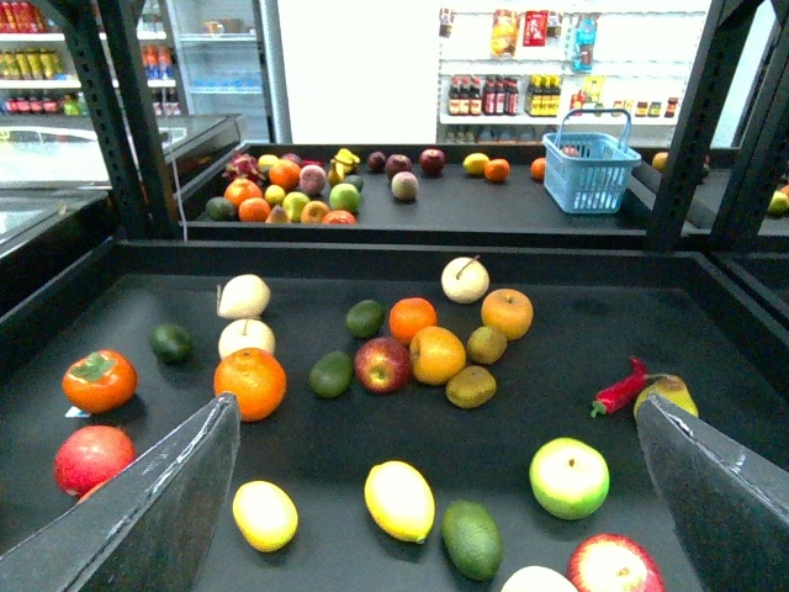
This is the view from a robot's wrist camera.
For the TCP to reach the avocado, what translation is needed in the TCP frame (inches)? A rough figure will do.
right: 3 inches, down: 15 inches and forward: 9 inches
